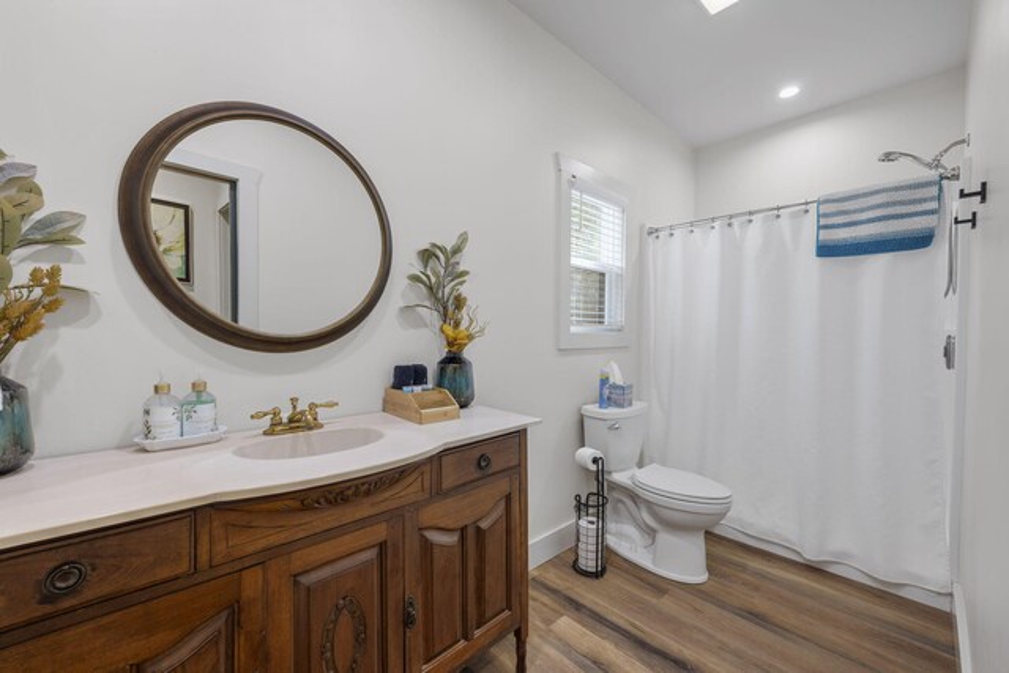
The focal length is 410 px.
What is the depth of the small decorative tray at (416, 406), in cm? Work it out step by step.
Opposite edges: (382, 409), (460, 408)
Physical span ≈ 26.2 cm
Apparent span = √((460 − 382)² + (409 − 408)²) = 78 px
Distance from the camera = focal length × physical span ÷ apparent span = 410 × 26.2 ÷ 78 = 137.7 cm
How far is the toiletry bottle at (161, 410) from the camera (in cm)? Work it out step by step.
Opposite edges: (161, 380), (161, 440)
Physical span ≈ 14.4 cm
Apparent span = 440 − 380 = 60 px
Distance from the camera = focal length × physical span ÷ apparent span = 410 × 14.4 ÷ 60 = 98.4 cm
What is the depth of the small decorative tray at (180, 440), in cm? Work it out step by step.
Opposite edges: (134, 445), (226, 433)
Physical span ≈ 22.8 cm
Apparent span = √((226 − 134)² + (445 − 433)²) = 93 px
Distance from the camera = focal length × physical span ÷ apparent span = 410 × 22.8 ÷ 93 = 100.5 cm
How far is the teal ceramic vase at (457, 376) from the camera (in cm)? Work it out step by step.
Opposite edges: (460, 352), (460, 408)
Physical span ≈ 21.1 cm
Apparent span = 408 − 352 = 56 px
Distance from the camera = focal length × physical span ÷ apparent span = 410 × 21.1 ÷ 56 = 154.5 cm
